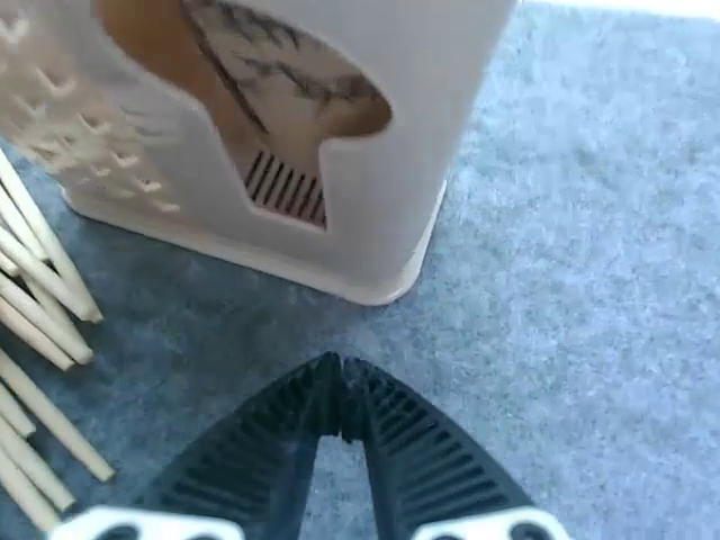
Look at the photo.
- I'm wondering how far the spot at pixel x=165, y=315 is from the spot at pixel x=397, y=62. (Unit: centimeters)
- 14.9 centimeters
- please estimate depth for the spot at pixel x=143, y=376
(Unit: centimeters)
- 17.9 centimeters
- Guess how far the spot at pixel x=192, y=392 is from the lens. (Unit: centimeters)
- 17.8 centimeters
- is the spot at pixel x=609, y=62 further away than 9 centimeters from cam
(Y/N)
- Y
